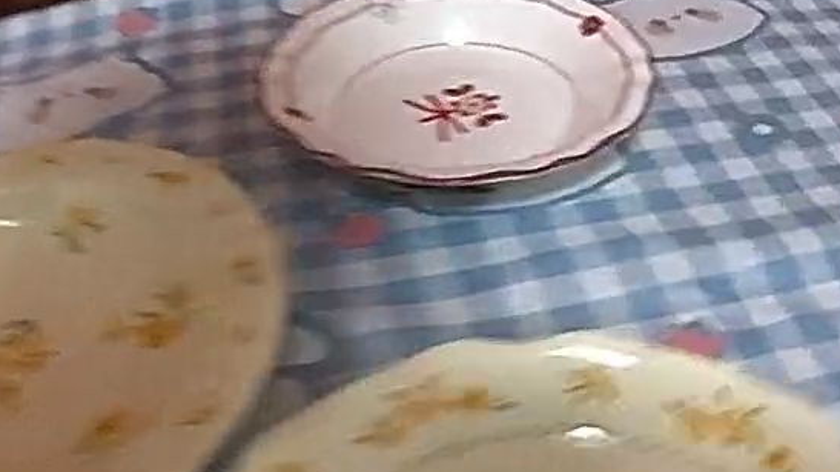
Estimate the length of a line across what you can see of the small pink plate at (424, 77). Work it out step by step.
Actual span ≈ 17.3 cm
Edges: (260, 81), (651, 81)
Apparent span = 651 − 260 = 391 px
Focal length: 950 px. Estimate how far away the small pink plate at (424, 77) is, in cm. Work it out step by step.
Depth = focal length × actual span / apparent span = 950 × 17.3 / 391 = 42.0 cm
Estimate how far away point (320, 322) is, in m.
0.34
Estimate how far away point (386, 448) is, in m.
0.27
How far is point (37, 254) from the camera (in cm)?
35.2
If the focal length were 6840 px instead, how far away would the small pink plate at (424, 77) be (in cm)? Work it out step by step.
Depth = focal length × actual span / apparent span = 6840 × 17.3 / 391 = 302.6 cm
